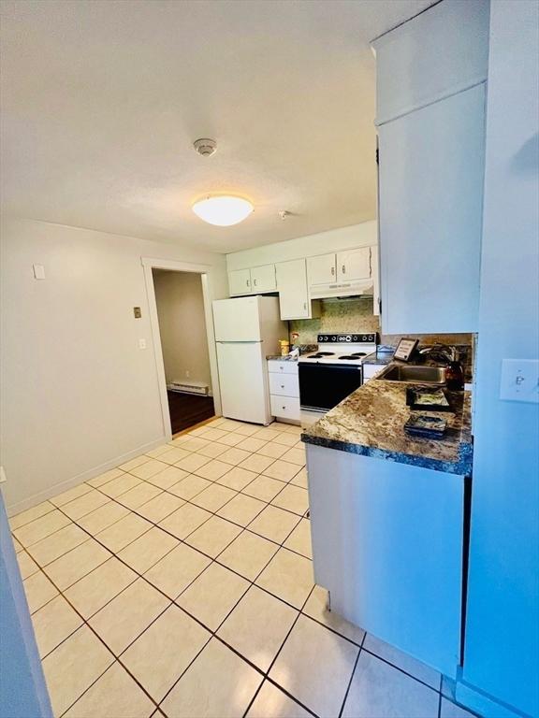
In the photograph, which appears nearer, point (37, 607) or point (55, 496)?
point (37, 607)

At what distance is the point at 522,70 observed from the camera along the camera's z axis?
2.34 ft

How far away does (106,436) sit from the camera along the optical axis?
115 inches

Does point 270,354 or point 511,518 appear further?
point 270,354

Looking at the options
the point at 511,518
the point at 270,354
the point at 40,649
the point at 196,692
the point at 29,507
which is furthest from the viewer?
the point at 270,354

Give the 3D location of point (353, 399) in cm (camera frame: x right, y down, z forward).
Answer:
(47, 23, 167)

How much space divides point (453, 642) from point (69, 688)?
150 cm

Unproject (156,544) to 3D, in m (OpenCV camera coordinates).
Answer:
(-0.73, 1.20, 1.91)

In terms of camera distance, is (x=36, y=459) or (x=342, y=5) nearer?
(x=342, y=5)

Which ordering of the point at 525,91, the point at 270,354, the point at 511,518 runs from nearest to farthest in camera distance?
the point at 525,91, the point at 511,518, the point at 270,354

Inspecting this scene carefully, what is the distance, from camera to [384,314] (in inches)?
45.1

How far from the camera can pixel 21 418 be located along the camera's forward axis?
7.75ft

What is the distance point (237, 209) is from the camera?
210 cm

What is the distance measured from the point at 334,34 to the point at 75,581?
2805 millimetres

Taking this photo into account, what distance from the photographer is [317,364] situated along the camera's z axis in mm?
3242

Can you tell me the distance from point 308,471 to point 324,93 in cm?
162

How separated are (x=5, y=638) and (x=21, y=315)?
2543 millimetres

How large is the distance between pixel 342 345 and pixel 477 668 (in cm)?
289

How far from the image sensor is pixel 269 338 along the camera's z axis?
3.76m

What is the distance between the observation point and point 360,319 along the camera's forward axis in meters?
3.54

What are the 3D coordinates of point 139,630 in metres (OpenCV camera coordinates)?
(-0.61, 1.28, 1.38)

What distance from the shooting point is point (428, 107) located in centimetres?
97

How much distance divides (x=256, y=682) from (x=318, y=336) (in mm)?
3136
